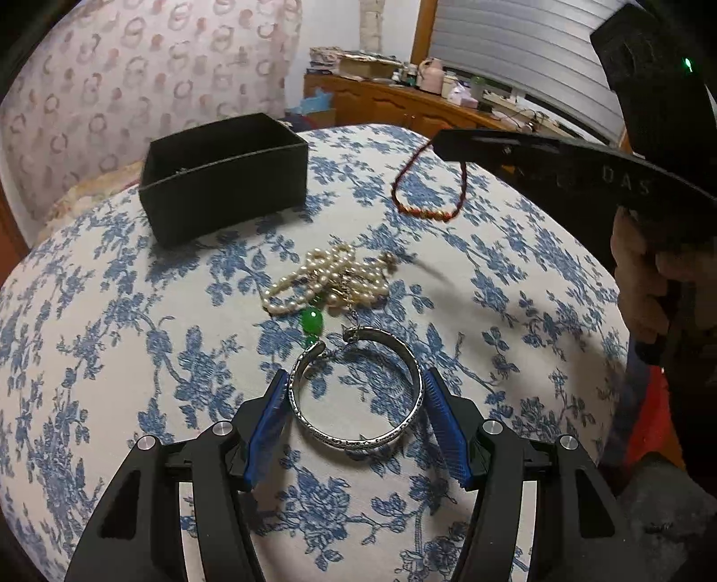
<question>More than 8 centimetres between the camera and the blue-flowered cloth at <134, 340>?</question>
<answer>Yes</answer>
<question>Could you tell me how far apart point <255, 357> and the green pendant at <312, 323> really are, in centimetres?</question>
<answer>3.6</answer>
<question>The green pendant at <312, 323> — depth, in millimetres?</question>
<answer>148</answer>
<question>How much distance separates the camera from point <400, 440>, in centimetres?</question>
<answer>11.9</answer>
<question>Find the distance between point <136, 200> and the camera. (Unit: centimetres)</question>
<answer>21.1</answer>
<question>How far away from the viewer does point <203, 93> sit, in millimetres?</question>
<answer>1263</answer>
